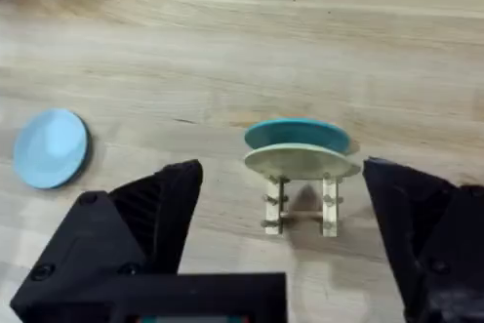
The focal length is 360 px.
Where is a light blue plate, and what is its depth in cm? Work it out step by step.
Position in the image: (52, 141)
Edge pixels: (22, 178), (80, 120)
Span in the image = √((80 − 22)² + (178 − 120)²) = 82 px
Real span ≈ 11.6 cm
Distance = focal length × real span ÷ span in the image = 360 × 11.6 ÷ 82 = 50.9 cm
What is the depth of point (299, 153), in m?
0.342
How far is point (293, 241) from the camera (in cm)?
42.9
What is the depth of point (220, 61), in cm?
49.8
